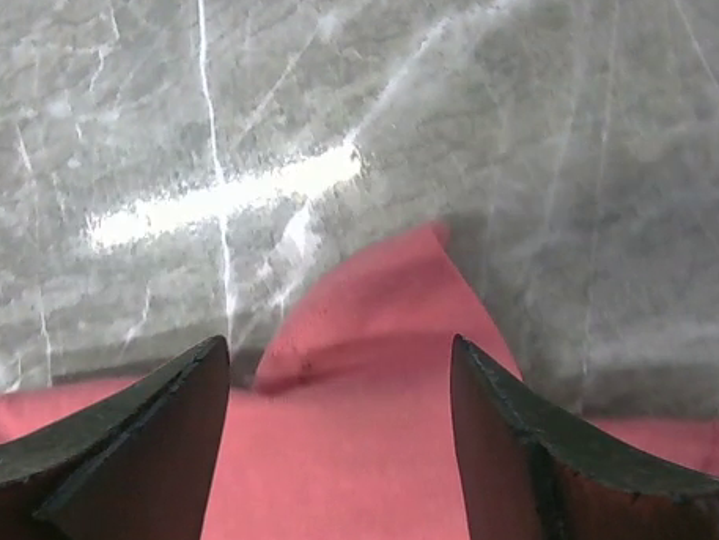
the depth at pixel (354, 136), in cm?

Around 19.4 cm

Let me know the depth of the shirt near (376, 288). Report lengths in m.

Around 0.194 m

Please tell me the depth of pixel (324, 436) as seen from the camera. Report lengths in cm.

Around 19.8 cm

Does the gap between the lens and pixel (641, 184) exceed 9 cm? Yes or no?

Yes

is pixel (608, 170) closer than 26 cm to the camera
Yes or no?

Yes

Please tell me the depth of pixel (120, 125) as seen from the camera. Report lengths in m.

Around 0.211 m

